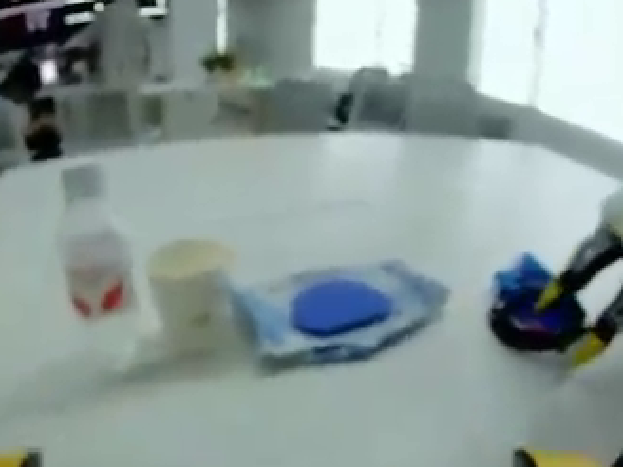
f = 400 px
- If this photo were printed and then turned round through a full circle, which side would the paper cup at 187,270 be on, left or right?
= left
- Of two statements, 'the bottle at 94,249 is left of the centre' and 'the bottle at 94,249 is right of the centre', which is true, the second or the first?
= the first
